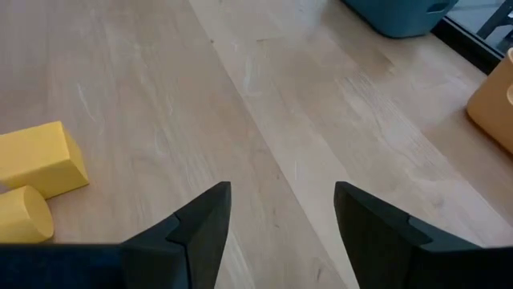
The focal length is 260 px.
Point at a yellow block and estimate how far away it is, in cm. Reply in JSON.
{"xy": [42, 163], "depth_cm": 13.3}
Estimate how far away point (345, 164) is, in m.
0.199
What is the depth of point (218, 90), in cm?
22.4
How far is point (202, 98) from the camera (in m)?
0.216
